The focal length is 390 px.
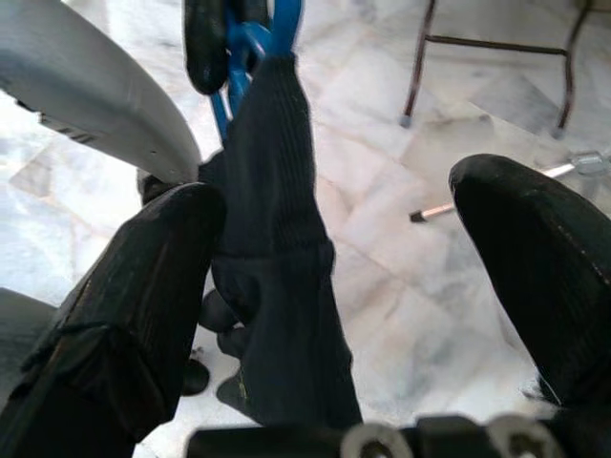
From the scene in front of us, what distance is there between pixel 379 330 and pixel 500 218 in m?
0.828

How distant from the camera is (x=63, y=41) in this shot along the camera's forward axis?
0.816 feet

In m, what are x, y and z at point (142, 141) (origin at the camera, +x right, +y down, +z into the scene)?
(-0.144, -0.073, 0.334)

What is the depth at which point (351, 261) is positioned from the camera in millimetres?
914

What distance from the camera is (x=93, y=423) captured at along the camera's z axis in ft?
0.200

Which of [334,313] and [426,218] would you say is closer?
[334,313]

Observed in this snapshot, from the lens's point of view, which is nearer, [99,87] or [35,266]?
[99,87]

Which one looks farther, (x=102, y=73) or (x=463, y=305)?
(x=463, y=305)

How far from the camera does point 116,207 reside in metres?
0.885

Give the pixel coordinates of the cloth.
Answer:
[277,287]

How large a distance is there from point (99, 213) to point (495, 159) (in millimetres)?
944

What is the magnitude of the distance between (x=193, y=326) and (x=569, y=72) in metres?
1.282

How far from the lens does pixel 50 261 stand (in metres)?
0.830

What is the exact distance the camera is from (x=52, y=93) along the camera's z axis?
259mm

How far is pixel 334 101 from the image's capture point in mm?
1062

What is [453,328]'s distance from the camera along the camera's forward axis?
882 millimetres

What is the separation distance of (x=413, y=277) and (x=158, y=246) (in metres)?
0.898

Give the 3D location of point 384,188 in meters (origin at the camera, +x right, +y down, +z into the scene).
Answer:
(0.195, -0.095, 0.983)
